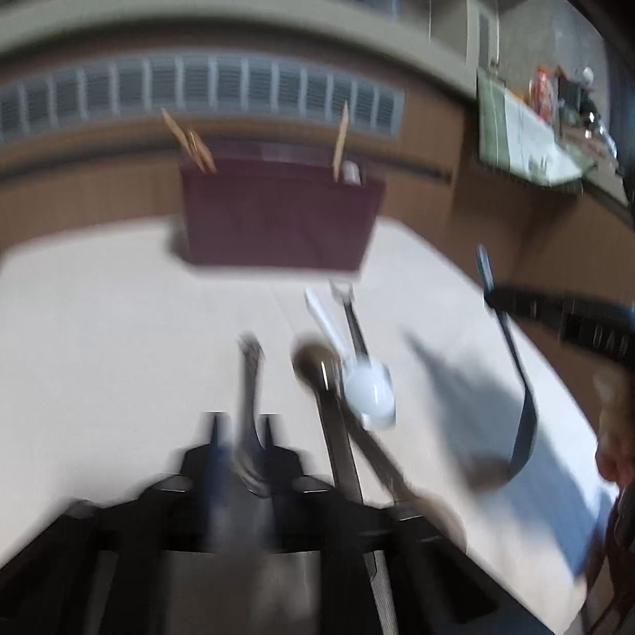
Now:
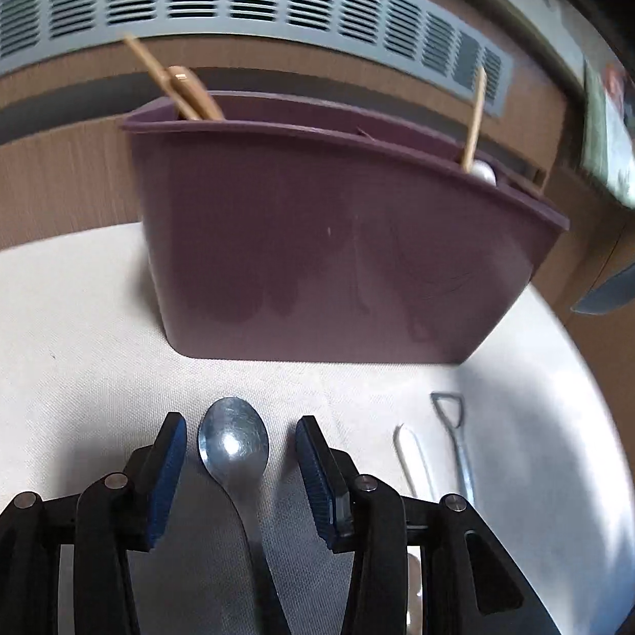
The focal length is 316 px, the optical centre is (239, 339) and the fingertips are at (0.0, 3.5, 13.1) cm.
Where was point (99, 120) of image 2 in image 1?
[147, 153]
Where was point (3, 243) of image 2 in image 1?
[72, 225]
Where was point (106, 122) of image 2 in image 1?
[152, 156]
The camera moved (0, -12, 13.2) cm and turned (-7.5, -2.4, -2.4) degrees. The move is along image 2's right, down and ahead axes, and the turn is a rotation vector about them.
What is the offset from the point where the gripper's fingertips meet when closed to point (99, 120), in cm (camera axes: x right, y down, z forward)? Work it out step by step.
Same point in image 1: (147, 153)
Lens distortion: too large to triangulate
Depth by eye ≈ 15.7 cm
Right of the camera ≈ -9.3 cm
Down from the camera ≈ -14.5 cm
Offset = (right, down, depth) - fingertips = (-9.3, -14.5, 15.7) - (0.0, 3.5, 13.1) = (-9.3, -18.0, 2.6) cm
Would the fingertips close on that exact spot? no
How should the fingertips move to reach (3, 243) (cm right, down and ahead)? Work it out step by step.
Same point in image 1: (72, 225)
Lens distortion: too large to triangulate
Depth by eye ≈ 19.9 cm
Right of the camera ≈ -19.6 cm
Down from the camera ≈ -7.9 cm
Offset = (right, down, depth) - fingertips = (-19.6, -7.9, 19.9) - (0.0, 3.5, 13.1) = (-19.6, -11.4, 6.8) cm
Would the fingertips close on that exact spot? no
